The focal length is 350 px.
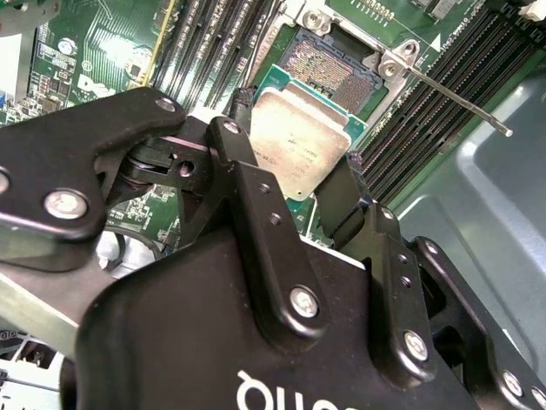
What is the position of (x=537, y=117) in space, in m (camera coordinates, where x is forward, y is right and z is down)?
(0.168, 0.130, -0.043)

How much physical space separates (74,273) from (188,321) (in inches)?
0.96

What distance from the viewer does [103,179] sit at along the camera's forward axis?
8.8 centimetres

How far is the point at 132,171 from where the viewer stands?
108 millimetres

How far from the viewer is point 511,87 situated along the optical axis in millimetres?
179

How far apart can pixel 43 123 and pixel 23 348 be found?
0.202 metres

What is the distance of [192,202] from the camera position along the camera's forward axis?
121 millimetres

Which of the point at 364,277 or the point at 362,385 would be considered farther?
the point at 364,277

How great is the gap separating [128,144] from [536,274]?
0.158m

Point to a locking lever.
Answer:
[454,100]

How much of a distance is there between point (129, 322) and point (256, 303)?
2.4 centimetres

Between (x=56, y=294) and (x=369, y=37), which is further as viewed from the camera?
(x=369, y=37)

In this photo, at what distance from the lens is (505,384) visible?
0.273ft

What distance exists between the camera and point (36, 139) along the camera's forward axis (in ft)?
0.228

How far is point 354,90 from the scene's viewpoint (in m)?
0.176

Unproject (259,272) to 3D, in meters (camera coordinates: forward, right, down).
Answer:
(0.071, -0.003, 0.014)

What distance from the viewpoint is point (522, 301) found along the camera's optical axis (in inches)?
5.46

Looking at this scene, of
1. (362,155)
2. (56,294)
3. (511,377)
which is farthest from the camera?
(362,155)

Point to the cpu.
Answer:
(299, 135)
